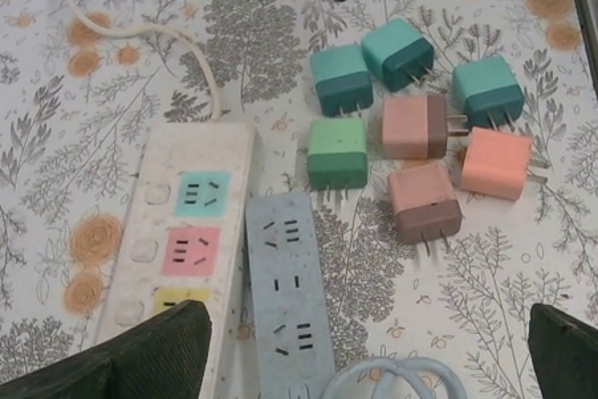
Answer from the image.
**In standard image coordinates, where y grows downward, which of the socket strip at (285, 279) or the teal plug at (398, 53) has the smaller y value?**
The teal plug.

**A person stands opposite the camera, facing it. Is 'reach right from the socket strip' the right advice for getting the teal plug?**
No.

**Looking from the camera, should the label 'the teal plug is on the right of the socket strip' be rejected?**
No.

